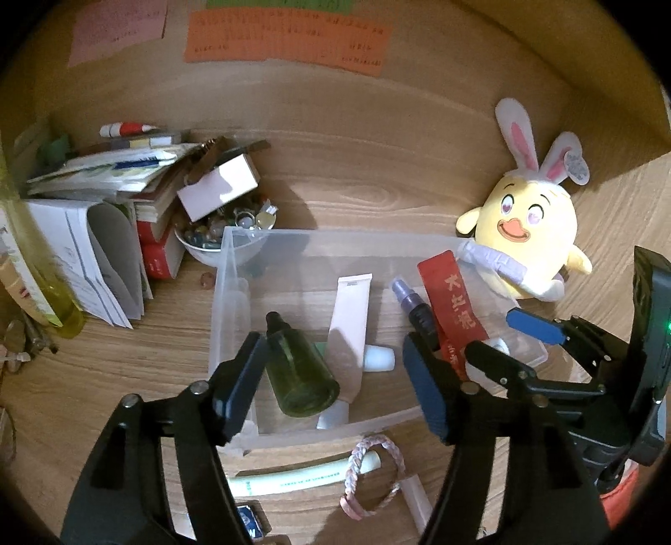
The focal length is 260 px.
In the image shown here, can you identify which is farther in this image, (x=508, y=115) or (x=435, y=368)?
(x=508, y=115)

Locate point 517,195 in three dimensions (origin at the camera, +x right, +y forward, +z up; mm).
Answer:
(234, 261, 97)

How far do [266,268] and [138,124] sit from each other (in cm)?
22.3

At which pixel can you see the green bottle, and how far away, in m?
[300,373], 0.149 m

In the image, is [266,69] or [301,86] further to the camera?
[301,86]

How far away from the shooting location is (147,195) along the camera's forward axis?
164 mm

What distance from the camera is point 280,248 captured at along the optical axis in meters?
0.219

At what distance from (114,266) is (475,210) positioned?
0.455 m

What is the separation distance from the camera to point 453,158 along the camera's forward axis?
30.1 cm

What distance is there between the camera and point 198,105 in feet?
0.665

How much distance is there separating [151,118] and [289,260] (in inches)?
9.08

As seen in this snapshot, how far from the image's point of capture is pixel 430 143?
283 mm

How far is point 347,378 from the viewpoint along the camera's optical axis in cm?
18.3

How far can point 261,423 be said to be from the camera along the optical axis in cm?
16.3

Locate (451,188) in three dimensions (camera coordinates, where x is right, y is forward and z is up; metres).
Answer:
(0.169, 0.335, 0.121)

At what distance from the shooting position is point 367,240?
0.231 metres

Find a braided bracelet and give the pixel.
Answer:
(373, 478)

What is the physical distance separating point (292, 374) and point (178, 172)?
0.662 ft
